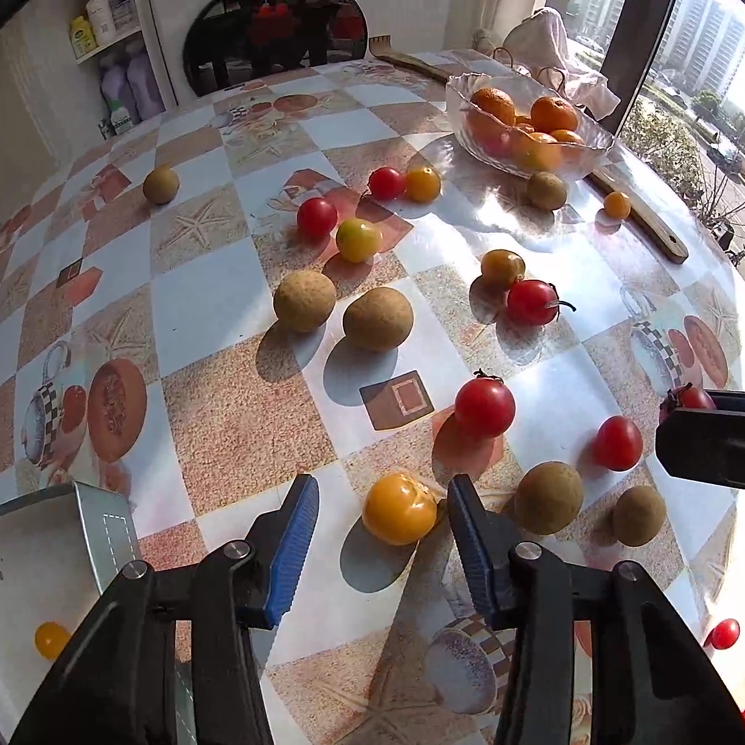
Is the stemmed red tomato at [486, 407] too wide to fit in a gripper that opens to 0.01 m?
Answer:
yes
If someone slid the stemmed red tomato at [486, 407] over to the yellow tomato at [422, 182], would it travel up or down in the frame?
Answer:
up
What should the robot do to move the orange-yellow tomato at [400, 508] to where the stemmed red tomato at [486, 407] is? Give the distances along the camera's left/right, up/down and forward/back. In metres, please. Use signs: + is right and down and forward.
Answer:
+0.031, -0.030, +0.016
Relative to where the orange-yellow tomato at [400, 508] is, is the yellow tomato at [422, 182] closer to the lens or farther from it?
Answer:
farther
